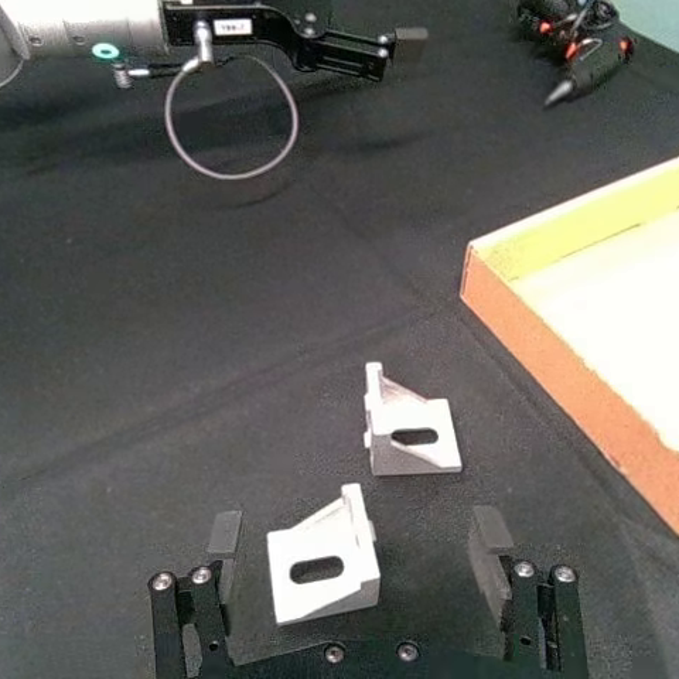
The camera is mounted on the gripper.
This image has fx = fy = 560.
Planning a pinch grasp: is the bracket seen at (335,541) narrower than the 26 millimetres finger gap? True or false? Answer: false
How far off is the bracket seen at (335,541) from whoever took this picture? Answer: I'd estimate 220 millimetres.
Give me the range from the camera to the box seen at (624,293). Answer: It's about 308 millimetres away.
